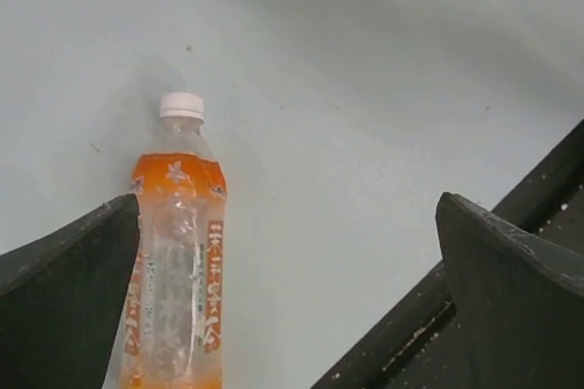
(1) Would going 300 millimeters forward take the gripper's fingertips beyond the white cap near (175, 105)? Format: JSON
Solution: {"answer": true}
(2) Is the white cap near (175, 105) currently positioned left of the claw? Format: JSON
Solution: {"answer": true}
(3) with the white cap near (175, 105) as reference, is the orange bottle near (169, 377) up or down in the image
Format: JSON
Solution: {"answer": "down"}
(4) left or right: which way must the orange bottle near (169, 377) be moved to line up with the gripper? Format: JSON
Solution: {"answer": "right"}
